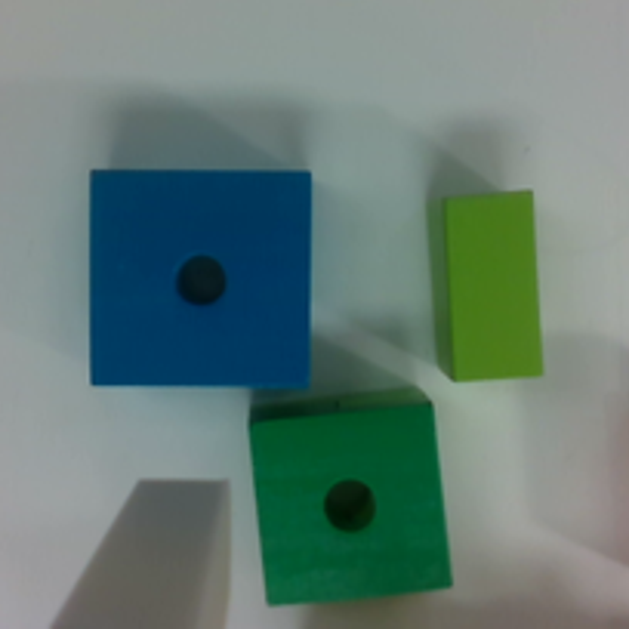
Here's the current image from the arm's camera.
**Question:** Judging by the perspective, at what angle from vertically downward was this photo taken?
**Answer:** 7 degrees.

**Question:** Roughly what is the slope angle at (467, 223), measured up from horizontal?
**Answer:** 1 degree.

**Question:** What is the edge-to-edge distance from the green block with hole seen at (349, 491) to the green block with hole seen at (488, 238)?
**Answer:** 0.011 metres.

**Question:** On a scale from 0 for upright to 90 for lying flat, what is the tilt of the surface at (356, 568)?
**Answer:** 88 degrees.

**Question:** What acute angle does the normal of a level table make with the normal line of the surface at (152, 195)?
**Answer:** 2 degrees.

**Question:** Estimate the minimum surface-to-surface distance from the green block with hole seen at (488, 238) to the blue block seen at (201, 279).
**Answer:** 0.043 metres.

